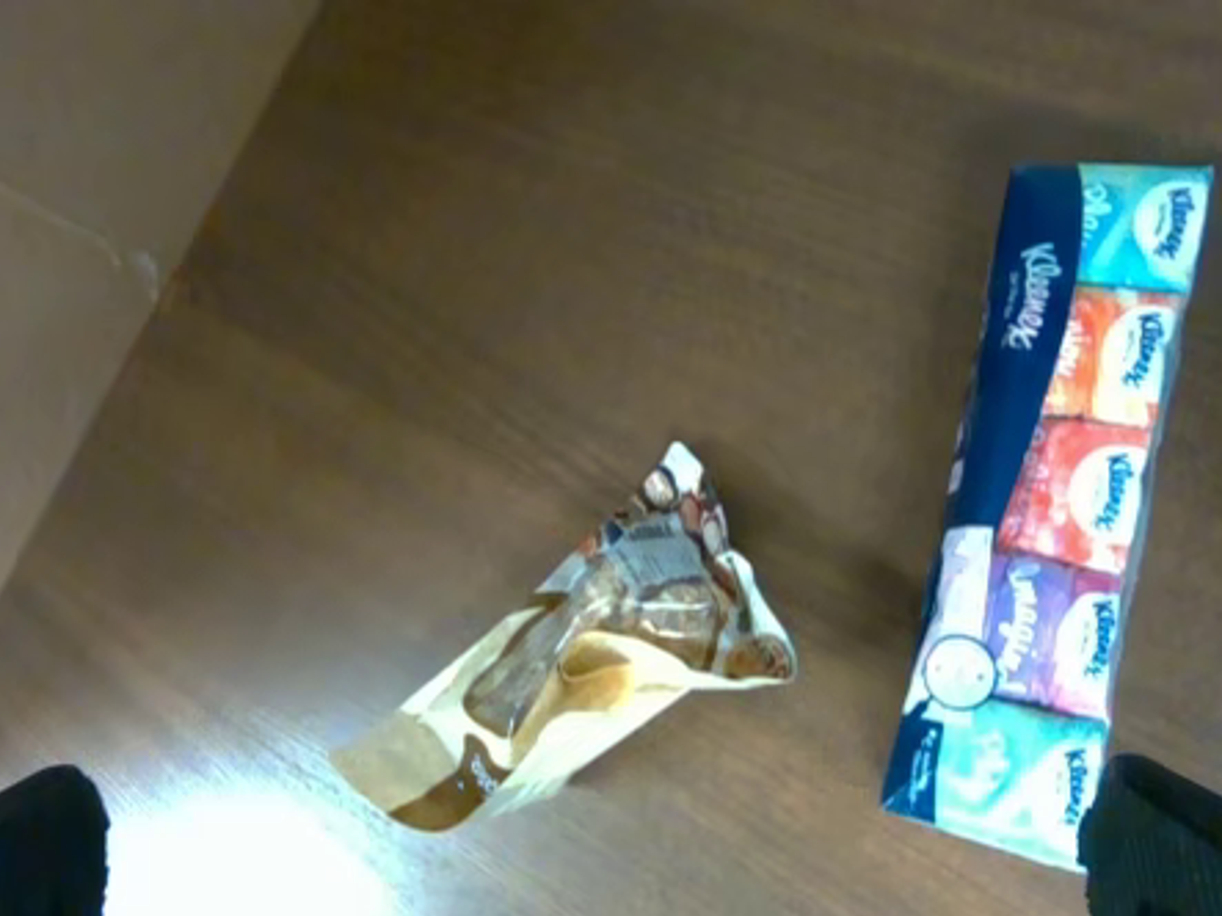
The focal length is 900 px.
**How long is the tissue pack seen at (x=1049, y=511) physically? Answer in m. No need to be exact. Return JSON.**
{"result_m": 0.27}

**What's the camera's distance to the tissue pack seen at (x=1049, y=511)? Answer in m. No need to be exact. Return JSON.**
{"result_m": 0.33}

